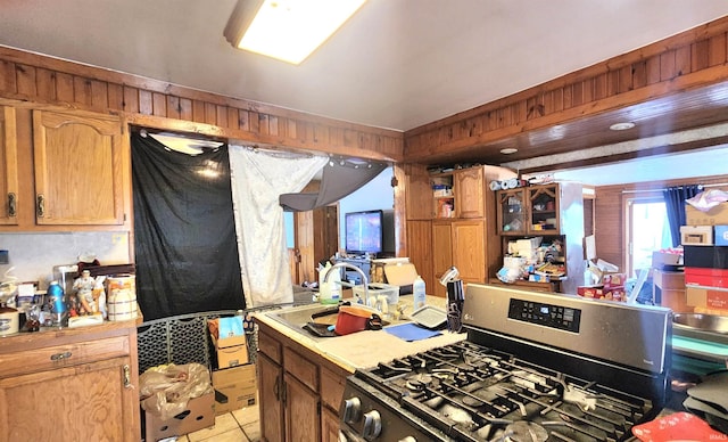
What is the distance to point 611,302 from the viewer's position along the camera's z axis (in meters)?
1.10

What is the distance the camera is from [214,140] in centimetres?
271

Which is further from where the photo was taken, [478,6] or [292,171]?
[292,171]

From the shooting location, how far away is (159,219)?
2570mm

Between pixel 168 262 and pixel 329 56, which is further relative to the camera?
pixel 168 262

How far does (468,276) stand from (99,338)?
305 centimetres

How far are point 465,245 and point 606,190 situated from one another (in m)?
4.80

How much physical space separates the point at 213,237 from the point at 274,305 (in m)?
0.77

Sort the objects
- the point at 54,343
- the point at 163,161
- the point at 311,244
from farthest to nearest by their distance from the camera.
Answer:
1. the point at 311,244
2. the point at 163,161
3. the point at 54,343

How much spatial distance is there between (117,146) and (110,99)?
1.15 feet

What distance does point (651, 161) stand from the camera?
4.11 meters

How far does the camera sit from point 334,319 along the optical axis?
210 centimetres

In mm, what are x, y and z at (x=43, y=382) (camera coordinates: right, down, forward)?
(-1602, 805, 1779)

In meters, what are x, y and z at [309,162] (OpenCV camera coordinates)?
(-0.49, -0.53, 3.22)

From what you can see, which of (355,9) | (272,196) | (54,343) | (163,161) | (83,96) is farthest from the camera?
(272,196)

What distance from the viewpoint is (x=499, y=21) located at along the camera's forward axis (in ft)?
5.66

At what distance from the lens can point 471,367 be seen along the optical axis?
121cm

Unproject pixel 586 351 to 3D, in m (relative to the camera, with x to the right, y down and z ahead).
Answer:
(0.68, 0.40, 1.08)

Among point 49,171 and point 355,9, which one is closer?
point 355,9

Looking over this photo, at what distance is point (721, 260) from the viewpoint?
7.83ft

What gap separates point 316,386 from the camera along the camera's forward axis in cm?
155

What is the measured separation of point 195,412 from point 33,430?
87cm

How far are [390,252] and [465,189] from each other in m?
2.07
